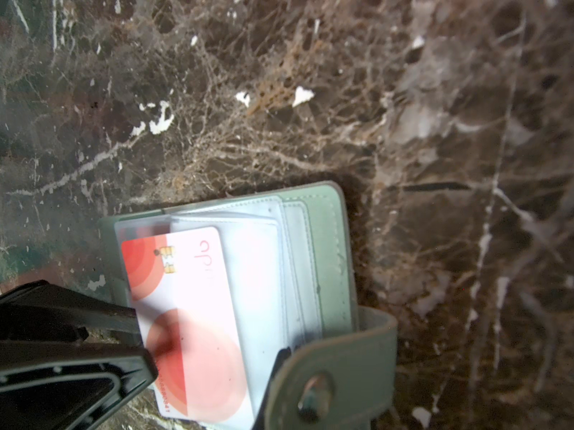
In the real scene, the point at (340, 71) and the point at (305, 352) are separated by 83 mm, point to point.
The nearer to the camera, of the point at (158, 61) and the point at (299, 249), is the point at (299, 249).
Relative to the point at (305, 352), the point at (340, 71) is further back by 21 mm.
The Euclidean distance from the point at (183, 332) to the point at (158, 61) measures 129 mm.
